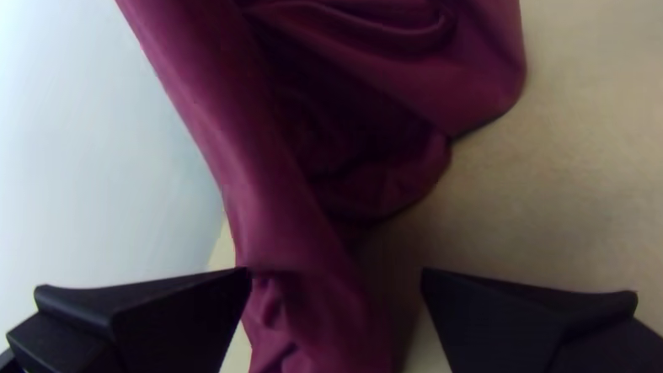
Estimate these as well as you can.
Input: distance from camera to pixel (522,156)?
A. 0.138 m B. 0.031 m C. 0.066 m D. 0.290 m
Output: A.
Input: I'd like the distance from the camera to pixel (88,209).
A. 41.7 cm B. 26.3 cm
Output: A.
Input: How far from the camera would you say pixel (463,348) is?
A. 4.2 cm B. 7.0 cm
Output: B.
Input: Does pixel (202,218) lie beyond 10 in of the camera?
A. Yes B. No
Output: A.
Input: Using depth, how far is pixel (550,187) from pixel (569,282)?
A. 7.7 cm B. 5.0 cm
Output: B.
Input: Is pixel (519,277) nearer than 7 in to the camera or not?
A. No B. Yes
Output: B.
